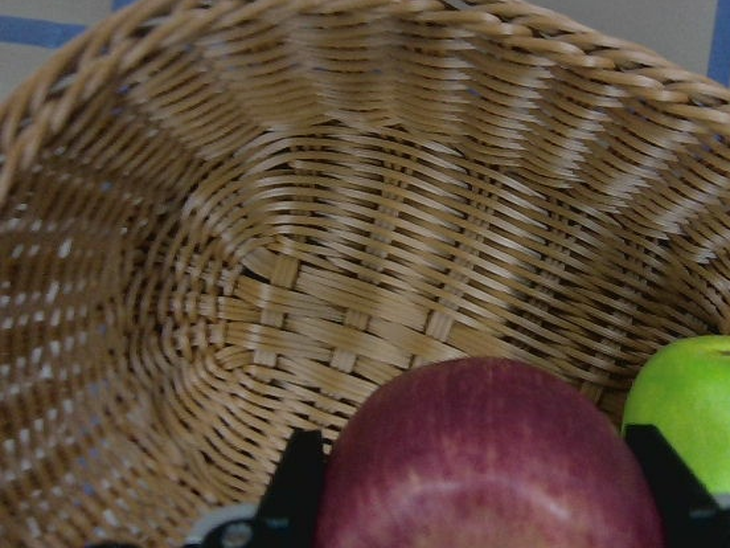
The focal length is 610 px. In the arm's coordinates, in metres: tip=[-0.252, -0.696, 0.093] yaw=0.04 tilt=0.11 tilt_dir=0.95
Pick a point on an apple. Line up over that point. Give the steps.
Apple: pixel (468, 452)
Spot straight below the gripper: (471, 453)
Offset right in the image ~ -0.006 m
Offset up in the image ~ 0.015 m
Image right, in the arm's axes = (cos(yaw), sin(yaw)) = (cos(0.04), sin(0.04)) = (0.999, 0.040)
Image up, in the arm's axes = (-sin(yaw), cos(yaw)) = (-0.040, 0.999)
Move = offset right * image right + offset up * image up = -0.006 * (0.999, 0.040) + 0.015 * (-0.040, 0.999) = (-0.007, 0.015) m
New position = tip + move = (-0.252, -0.696) + (-0.007, 0.015) = (-0.259, -0.681) m
Length of the move = sqrt((-0.007)**2 + 0.015**2) = 0.017 m
Lined up before the move (within 0.02 m)? 0.017 < 0.02, so yes
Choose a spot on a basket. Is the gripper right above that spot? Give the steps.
Basket: pixel (304, 180)
Spot straight below the gripper: (471, 453)
Offset right in the image ~ -0.051 m
Offset up in the image ~ 0.077 m
Image right, in the arm's axes = (cos(yaw), sin(yaw)) = (cos(0.04), sin(0.04)) = (0.999, 0.040)
Image up, in the arm's axes = (-sin(yaw), cos(yaw)) = (-0.040, 0.999)
Move = offset right * image right + offset up * image up = -0.051 * (0.999, 0.040) + 0.077 * (-0.040, 0.999) = (-0.054, 0.075) m
New position = tip + move = (-0.252, -0.696) + (-0.054, 0.075) = (-0.306, -0.621) m
Length of the move = sqrt((-0.054)**2 + 0.075**2) = 0.092 m
Lined up (within 0.02 m)? 0.092 >= 0.02, so no
